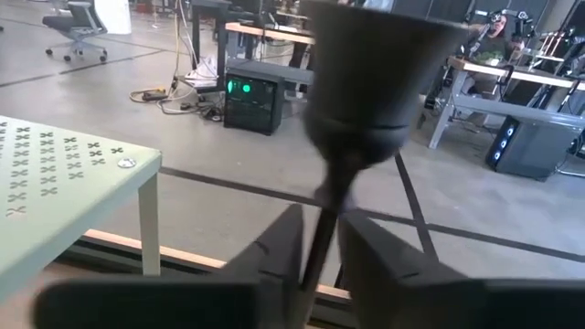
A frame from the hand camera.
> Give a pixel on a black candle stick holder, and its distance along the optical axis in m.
[370, 82], 0.08 m
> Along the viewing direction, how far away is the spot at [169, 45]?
5.04 m.
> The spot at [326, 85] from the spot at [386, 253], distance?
0.05 m.
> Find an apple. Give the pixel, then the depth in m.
I don't see an apple.
